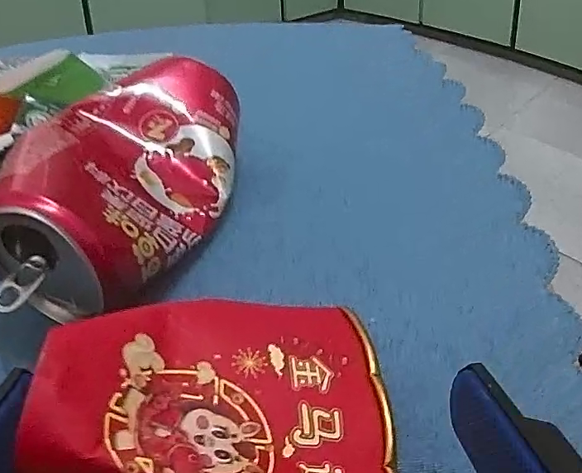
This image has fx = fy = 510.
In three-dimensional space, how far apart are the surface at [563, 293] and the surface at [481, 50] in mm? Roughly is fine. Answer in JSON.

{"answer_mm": 1509}

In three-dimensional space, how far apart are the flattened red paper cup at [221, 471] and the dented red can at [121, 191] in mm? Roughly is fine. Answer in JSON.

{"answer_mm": 117}

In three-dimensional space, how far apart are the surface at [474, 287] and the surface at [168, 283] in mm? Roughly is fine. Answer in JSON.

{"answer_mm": 111}

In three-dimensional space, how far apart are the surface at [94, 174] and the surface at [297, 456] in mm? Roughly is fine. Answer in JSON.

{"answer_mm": 122}

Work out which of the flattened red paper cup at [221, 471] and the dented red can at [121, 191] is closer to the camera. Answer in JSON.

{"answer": "flattened red paper cup"}

